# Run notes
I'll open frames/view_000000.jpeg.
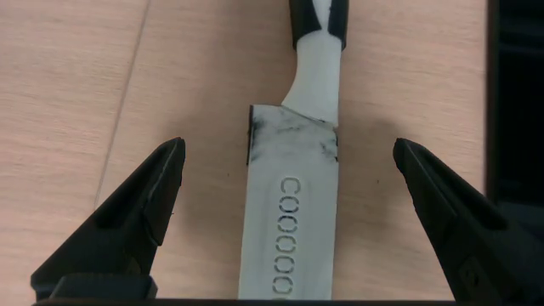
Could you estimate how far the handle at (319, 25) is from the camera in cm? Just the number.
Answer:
14.7
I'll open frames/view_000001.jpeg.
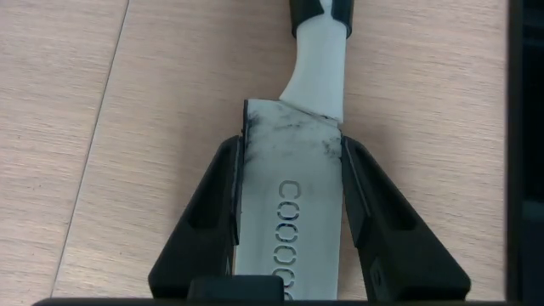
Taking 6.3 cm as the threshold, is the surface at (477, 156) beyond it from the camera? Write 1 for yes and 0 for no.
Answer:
1
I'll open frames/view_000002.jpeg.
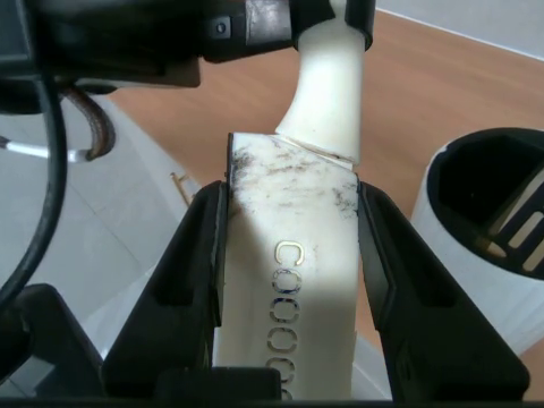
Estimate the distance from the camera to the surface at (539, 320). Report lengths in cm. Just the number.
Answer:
27.9
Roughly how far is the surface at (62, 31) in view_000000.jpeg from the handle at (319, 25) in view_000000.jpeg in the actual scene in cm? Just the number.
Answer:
16.1
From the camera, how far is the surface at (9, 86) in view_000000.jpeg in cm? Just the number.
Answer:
16.6
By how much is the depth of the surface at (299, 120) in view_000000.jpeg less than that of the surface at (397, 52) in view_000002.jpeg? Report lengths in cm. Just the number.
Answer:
64.9
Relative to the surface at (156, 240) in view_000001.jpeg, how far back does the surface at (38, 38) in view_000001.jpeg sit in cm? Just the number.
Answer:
2.1
